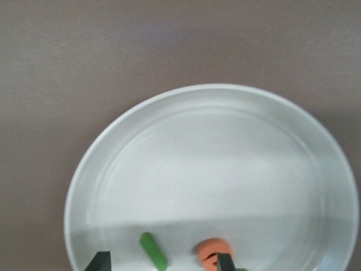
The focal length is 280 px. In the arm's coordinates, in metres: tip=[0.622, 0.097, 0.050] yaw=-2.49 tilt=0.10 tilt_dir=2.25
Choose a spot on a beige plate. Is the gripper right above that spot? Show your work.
Beige plate: pixel (131, 171)
Where the gripper would land: (168, 230)
Gap right in the image ≈ -0.025 m
Gap up in the image ≈ 0.047 m
Image right, in the arm's axes = (cos(yaw), sin(yaw)) = (cos(-2.49), sin(-2.49)) = (-0.795, -0.606)
Image up, in the arm's axes = (-sin(yaw), cos(yaw)) = (0.606, -0.795)
Move = gap right · image right + gap up · image up = -0.025 · (-0.795, -0.606) + 0.047 · (0.606, -0.795) = (0.048, -0.022) m
New position = tip + move = (0.622, 0.097) + (0.048, -0.022) = (0.670, 0.075) m
Length of the move = √(0.048² + (-0.022)²) = 0.053 m
Lined up (within 0.02 m)? 0.053 ≥ 0.02, so no
